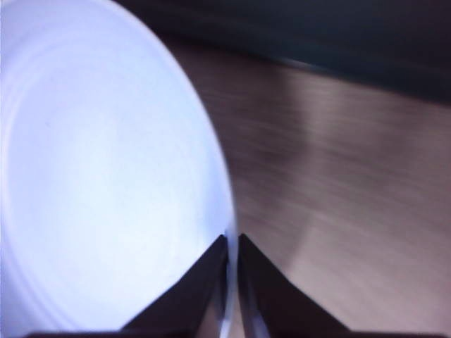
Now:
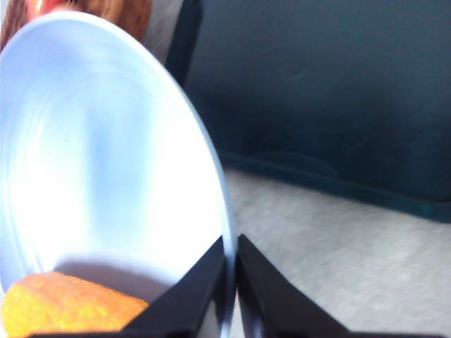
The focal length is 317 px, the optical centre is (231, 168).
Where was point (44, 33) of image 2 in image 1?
out of view
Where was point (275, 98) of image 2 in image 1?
out of view
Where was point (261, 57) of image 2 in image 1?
out of view
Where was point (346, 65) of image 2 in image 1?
out of view
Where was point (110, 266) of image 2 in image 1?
out of view
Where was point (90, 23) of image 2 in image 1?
out of view
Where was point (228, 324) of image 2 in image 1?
moved
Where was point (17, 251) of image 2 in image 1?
out of view
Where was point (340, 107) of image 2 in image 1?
out of view
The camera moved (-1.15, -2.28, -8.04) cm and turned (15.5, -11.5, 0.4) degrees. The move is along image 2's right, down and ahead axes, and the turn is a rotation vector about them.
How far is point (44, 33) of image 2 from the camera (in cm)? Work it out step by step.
Same point in image 1: out of view, so can't triangulate
Estimated depth ≈ 16.3 cm
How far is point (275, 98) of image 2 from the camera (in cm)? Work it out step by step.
Same point in image 1: out of view, so can't triangulate
Estimated depth ≈ 25.1 cm
